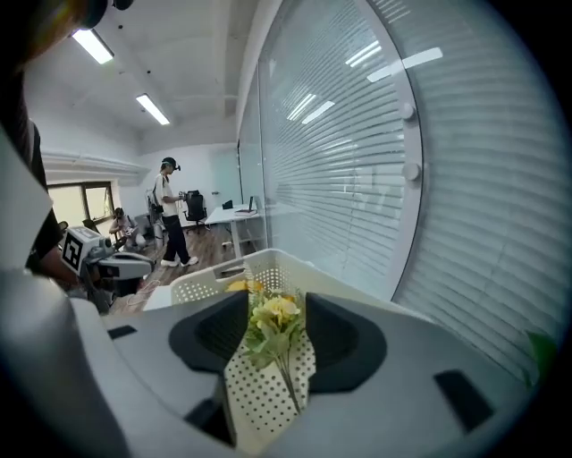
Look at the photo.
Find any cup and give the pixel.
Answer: I can't spot any cup.
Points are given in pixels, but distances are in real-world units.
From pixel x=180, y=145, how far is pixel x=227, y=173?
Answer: I get 5 feet.
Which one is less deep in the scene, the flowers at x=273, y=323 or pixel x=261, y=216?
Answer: The flowers at x=273, y=323 are in front.
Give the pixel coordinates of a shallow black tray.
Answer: I can't find the shallow black tray in this picture.
